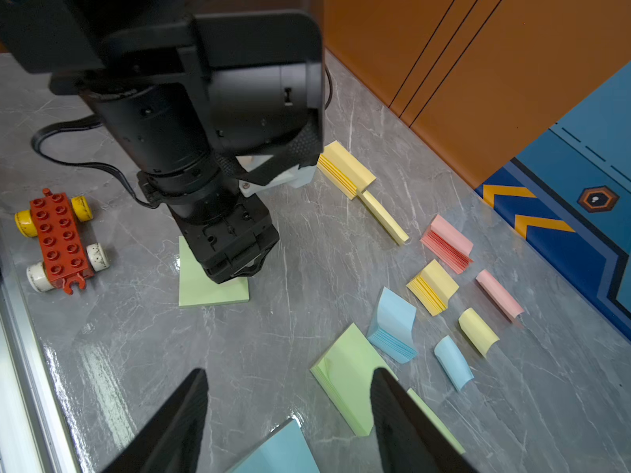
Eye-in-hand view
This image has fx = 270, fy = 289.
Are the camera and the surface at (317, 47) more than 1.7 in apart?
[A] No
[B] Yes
[B]
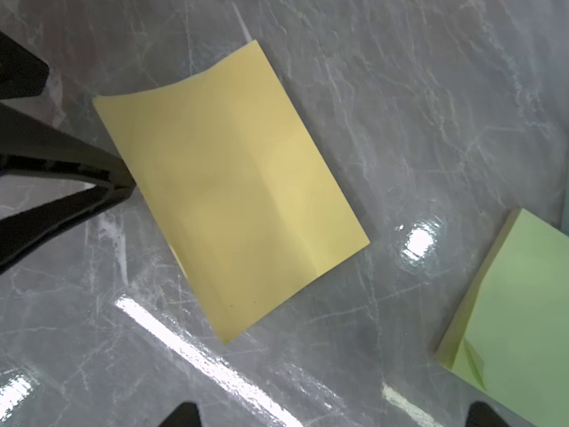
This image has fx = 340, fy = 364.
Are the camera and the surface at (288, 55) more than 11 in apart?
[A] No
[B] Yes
[A]
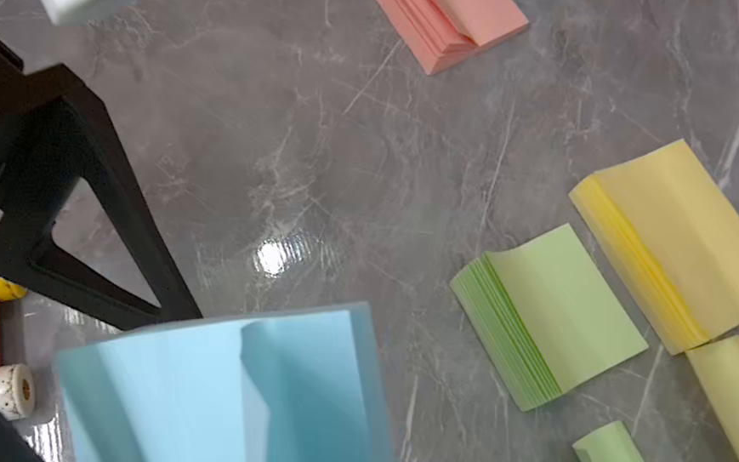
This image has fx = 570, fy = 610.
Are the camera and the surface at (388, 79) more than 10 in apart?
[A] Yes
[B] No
[A]
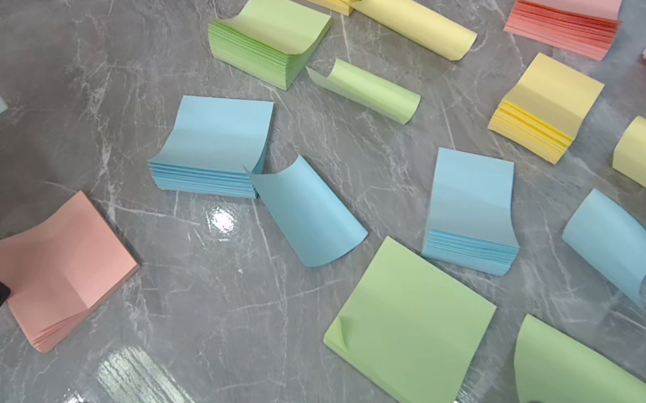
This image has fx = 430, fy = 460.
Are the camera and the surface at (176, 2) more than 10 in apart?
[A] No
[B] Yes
[B]
